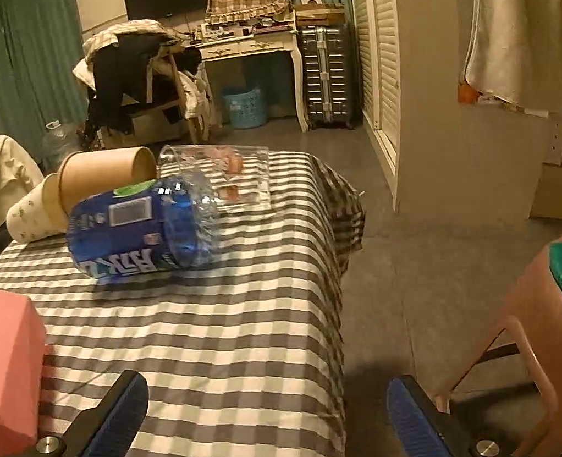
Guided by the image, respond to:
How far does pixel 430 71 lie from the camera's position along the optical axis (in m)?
0.943

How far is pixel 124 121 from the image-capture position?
5.294 feet

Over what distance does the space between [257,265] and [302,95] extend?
2112 mm

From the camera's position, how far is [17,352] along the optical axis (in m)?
0.143

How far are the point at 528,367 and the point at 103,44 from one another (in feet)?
6.012

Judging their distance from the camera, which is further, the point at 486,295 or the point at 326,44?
the point at 326,44

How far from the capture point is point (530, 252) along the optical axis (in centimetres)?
99.2

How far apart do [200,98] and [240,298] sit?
187.8 cm

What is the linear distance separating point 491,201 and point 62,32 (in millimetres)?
3591

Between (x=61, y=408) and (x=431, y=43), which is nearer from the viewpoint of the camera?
(x=61, y=408)

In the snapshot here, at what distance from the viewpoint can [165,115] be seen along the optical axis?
2203 mm

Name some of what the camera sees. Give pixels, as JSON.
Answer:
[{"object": "clear glass", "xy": [225, 179]}]

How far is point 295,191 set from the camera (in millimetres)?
340

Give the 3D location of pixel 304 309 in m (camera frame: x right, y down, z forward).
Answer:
(0.015, 0.049, 0.200)

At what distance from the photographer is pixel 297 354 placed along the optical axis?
0.172 meters

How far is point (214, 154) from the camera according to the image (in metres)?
0.295

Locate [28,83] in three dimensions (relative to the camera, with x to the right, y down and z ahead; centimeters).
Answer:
(-257.3, -166.8, 260.2)

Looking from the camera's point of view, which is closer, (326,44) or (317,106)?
(326,44)
